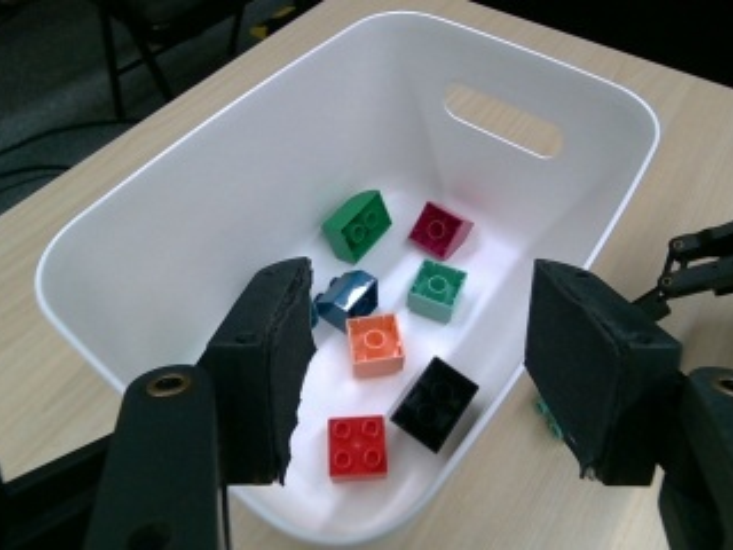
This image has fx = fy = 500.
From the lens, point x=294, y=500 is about 0.277 m away.
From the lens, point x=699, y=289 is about 0.268 m away.
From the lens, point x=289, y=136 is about 0.292 m away.
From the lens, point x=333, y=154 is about 0.326 m away.
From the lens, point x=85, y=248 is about 0.220 m away.
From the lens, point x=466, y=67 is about 0.298 m away.
